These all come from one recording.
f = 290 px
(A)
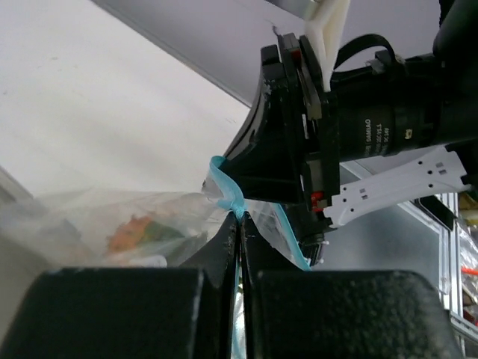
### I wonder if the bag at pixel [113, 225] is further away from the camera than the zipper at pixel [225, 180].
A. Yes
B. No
A

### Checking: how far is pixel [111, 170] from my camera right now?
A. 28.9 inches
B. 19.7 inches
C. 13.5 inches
B

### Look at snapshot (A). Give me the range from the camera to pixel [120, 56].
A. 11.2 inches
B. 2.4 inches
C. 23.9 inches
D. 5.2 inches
C

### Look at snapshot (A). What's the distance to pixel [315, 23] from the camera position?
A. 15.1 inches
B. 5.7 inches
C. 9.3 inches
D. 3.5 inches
B

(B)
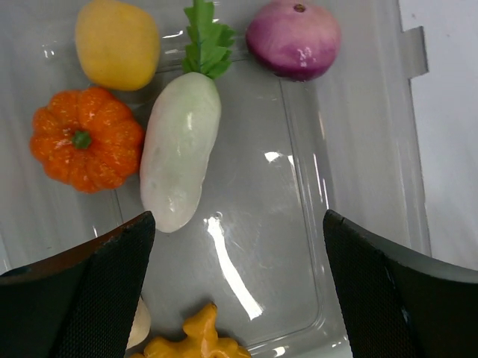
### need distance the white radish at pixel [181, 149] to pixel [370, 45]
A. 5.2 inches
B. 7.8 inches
B

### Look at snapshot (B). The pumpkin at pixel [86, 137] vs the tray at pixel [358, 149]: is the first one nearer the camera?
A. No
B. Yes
B

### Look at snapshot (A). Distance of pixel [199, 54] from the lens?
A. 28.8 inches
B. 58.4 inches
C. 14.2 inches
A

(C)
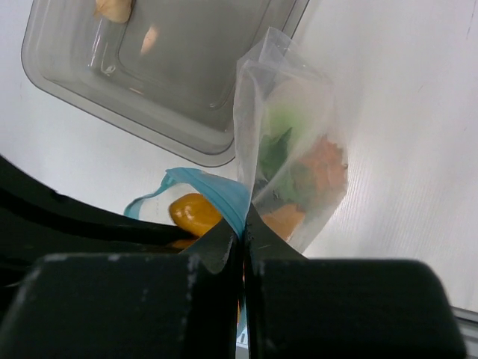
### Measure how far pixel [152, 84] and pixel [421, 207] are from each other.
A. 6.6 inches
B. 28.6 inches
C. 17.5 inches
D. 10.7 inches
C

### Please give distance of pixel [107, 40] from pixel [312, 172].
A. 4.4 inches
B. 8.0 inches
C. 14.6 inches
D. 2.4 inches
C

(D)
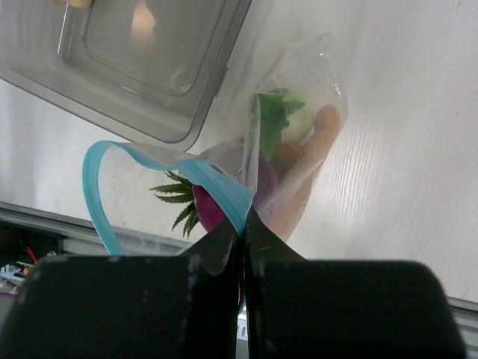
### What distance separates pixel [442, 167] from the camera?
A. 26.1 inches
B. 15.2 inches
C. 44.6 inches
B

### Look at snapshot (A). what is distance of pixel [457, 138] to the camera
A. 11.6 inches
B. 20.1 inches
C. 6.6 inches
C

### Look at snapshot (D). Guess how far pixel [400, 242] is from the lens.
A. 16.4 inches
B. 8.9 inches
A

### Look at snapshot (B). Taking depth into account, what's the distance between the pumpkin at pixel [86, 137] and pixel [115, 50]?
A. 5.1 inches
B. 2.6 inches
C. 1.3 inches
B

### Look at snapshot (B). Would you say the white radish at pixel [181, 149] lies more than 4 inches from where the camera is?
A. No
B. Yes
B

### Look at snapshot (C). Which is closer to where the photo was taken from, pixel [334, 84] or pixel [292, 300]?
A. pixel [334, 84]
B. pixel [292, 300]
B

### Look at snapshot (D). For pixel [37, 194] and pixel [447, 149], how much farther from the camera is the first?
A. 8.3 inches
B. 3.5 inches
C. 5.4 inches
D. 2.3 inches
C

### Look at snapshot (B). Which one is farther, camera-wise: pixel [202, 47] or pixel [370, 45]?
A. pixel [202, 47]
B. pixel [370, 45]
B

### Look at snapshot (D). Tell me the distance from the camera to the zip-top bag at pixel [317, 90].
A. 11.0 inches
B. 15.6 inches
B

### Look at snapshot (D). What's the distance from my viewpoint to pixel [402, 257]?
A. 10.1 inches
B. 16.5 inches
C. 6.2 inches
B

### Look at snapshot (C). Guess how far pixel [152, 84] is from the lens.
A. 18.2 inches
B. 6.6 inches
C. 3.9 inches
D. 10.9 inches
A

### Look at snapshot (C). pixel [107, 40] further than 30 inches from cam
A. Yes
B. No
B

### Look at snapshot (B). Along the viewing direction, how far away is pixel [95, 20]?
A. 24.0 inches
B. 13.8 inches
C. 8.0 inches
C

